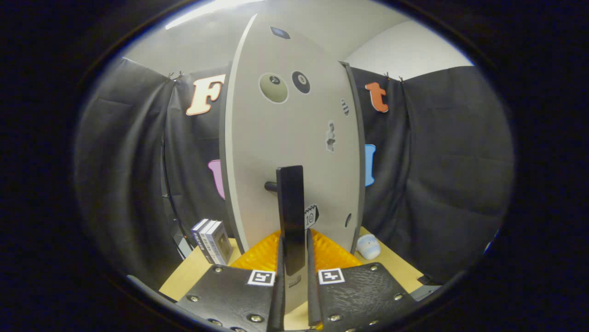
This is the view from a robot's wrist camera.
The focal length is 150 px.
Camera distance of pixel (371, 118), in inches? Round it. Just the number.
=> 34
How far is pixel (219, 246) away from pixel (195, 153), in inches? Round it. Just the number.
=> 23
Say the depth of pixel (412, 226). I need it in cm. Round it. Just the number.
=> 89
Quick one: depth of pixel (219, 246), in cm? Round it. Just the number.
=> 56
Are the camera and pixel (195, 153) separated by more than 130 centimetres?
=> no
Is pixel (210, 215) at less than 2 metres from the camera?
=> yes
